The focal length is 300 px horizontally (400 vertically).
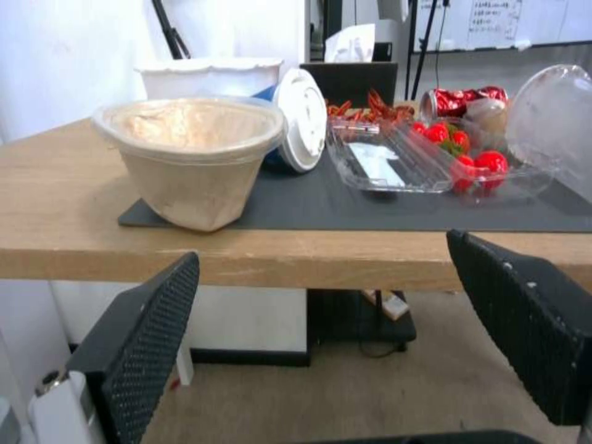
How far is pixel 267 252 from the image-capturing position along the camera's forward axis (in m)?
0.215

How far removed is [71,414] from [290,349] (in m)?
1.059

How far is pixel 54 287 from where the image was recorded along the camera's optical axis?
40.64 inches

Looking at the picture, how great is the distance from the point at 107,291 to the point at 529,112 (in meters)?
1.183

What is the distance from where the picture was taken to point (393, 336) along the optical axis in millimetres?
1102

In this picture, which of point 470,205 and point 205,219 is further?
point 470,205

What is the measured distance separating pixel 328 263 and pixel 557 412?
0.476 feet

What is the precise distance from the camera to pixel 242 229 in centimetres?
24.1

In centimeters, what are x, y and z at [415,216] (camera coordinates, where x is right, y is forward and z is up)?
(9.7, 25.5, 0.6)

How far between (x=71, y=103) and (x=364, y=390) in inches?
42.81

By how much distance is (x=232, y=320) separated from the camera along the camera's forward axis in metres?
1.044

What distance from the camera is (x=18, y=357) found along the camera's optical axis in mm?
900

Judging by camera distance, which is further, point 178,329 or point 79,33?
point 79,33

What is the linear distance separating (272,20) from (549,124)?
23.23 inches

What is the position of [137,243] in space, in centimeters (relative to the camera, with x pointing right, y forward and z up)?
(-12.2, 22.5, -1.0)

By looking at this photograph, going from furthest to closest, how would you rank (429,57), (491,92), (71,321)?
(429,57), (71,321), (491,92)

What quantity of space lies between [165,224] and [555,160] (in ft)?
1.126

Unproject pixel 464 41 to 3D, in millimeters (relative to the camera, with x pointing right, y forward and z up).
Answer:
(1248, 2301, 1058)

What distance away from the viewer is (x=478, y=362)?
109.8 centimetres

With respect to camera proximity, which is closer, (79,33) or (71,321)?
(79,33)

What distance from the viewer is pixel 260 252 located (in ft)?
0.706

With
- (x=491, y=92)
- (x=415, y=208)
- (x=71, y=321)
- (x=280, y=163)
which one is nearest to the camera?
(x=415, y=208)

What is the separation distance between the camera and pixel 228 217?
0.230 m
